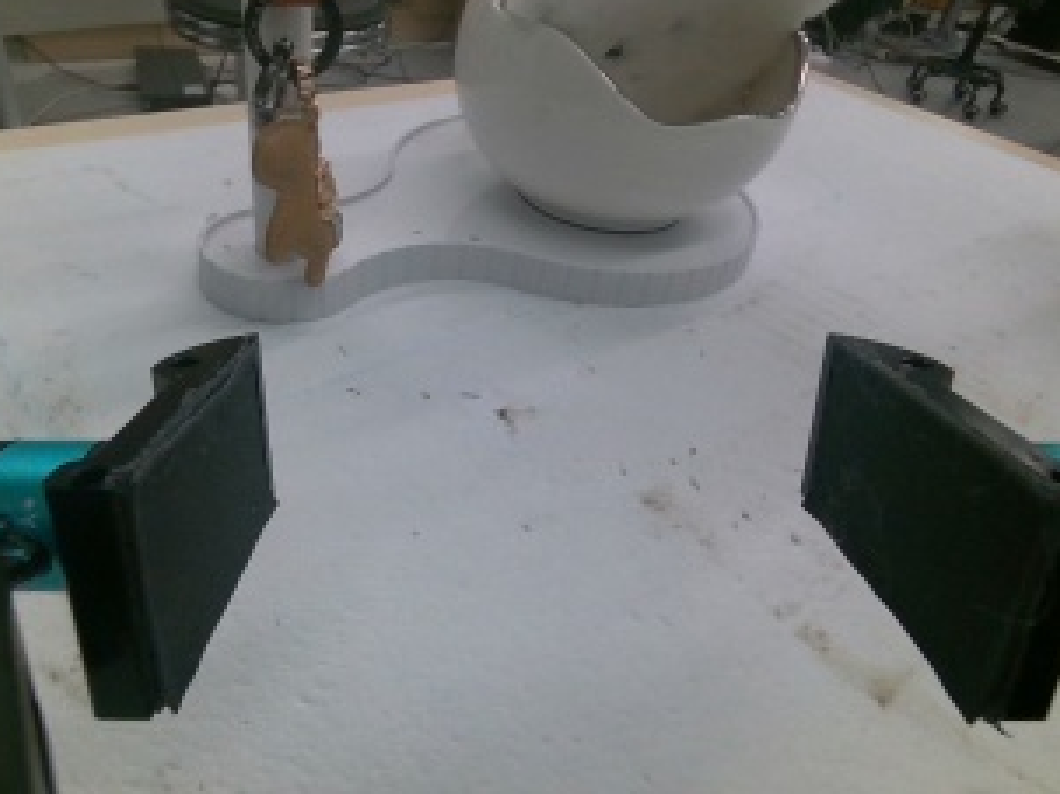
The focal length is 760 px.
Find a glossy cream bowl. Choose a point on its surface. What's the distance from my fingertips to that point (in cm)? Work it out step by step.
Where the fingertips would meet: pixel (537, 424), depth ≈ 11.4 cm
Glossy cream bowl: pixel (617, 173), depth ≈ 27.4 cm
Ahead = object depth − fingertip depth = 27.4 − 11.4 = 16.0 cm
Right of the fingertips ≈ 4.3 cm
Down from the fingertips ≈ -8.0 cm
Straight-line distance = √(ahead² + right² + down²) = √(16.0² + 4.3² + (-8.0)²) = 18.4 cm
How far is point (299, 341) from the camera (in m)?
0.251
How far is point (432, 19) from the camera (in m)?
2.759
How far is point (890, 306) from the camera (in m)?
0.325
